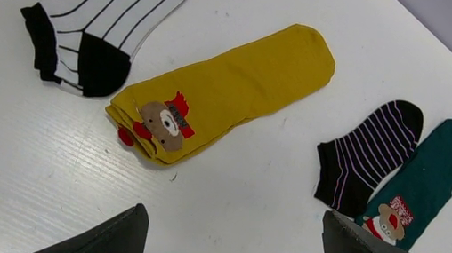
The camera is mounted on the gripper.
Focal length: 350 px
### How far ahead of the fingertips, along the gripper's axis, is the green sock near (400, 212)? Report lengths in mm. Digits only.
173

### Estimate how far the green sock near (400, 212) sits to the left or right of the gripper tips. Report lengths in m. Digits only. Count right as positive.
0.204

